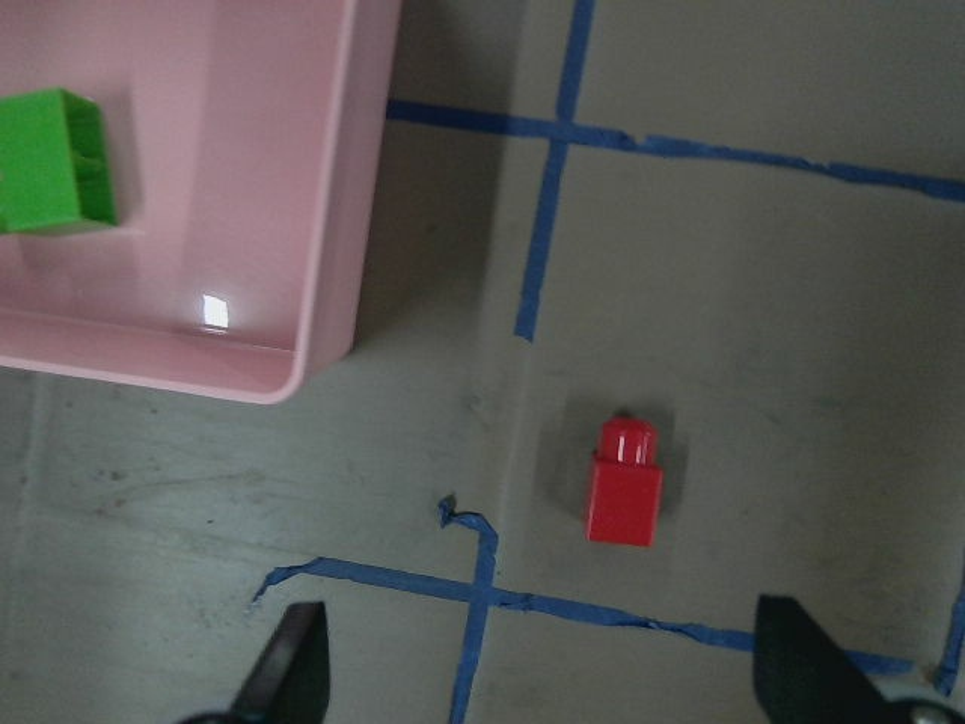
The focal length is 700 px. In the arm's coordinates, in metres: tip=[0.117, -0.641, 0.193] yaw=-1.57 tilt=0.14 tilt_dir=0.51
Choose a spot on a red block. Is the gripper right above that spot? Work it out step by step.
Red block: pixel (628, 481)
Spot straight below the gripper: (537, 478)
Offset right in the picture ≈ 0.042 m
Offset up in the picture ≈ 0.003 m
Picture right, in the arm's axes = (cos(yaw), sin(yaw)) = (cos(-1.57), sin(-1.57)) = (0.001, -1.000)
Picture up, in the arm's axes = (-sin(yaw), cos(yaw)) = (1.000, 0.001)
Move = offset right × picture right + offset up × picture up = 0.042 × (0.001, -1.000) + 0.003 × (1.000, 0.001) = (0.003, -0.042) m
Goal = tip + move = (0.117, -0.641) + (0.003, -0.042) = (0.120, -0.683) m
Distance to move = √(0.003² + (-0.042)²) = 0.042 m
Lined up (within 0.02 m)? 0.042 ≥ 0.02, so no
